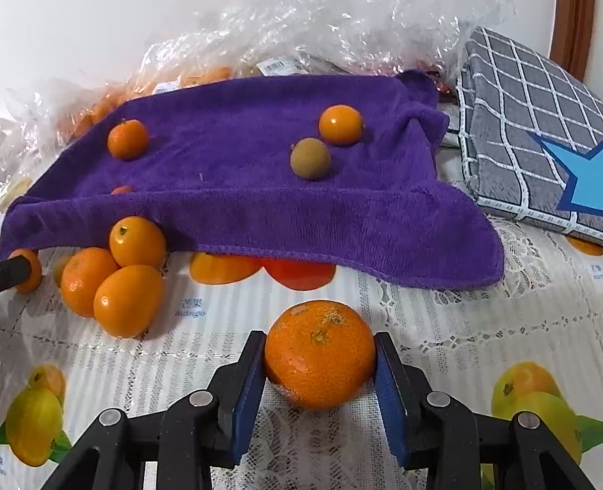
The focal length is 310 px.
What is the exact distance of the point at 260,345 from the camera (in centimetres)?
10.7

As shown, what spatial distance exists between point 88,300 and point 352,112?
0.216m

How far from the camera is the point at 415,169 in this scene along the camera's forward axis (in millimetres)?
166

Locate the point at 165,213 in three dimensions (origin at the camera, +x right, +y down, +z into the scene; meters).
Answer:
(-0.075, -0.018, 0.159)

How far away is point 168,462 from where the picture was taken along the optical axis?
0.051 m

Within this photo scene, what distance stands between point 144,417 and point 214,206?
0.106 meters

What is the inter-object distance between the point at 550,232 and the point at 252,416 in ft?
0.673

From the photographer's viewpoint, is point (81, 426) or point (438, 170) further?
point (438, 170)

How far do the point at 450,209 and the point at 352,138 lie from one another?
120 millimetres

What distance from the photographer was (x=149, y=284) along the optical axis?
134mm

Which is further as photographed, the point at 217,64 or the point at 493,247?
the point at 217,64

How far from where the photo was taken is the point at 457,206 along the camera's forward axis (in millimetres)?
129

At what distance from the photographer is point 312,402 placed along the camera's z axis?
0.096 m

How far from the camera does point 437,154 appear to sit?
23.0 centimetres

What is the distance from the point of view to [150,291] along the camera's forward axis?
13.3 centimetres

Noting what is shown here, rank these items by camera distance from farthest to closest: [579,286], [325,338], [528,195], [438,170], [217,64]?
[217,64]
[438,170]
[528,195]
[579,286]
[325,338]

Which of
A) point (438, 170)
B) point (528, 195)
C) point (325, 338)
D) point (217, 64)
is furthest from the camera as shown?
point (217, 64)

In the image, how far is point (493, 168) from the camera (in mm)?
171

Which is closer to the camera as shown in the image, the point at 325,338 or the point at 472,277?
the point at 325,338

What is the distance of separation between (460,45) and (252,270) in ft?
0.975

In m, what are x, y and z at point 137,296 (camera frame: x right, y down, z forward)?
(-0.076, 0.023, 0.128)

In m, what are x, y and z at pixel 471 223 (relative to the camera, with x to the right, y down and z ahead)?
(0.080, -0.011, 0.131)

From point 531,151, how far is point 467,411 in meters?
0.228
